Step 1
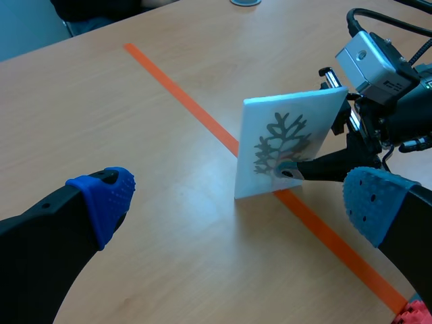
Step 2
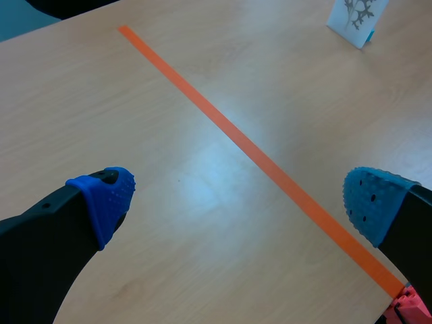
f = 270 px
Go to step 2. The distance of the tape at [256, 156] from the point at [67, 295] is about 10.1 in.
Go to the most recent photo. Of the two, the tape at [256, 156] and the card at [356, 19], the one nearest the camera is the tape.
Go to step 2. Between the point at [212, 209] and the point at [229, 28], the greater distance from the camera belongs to the point at [229, 28].
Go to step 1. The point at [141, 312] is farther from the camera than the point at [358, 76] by 2.3 in.
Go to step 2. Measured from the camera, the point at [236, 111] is 14.9 in away.
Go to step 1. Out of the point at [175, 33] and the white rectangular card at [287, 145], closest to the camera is the white rectangular card at [287, 145].
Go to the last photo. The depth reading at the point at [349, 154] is 13.4 in.
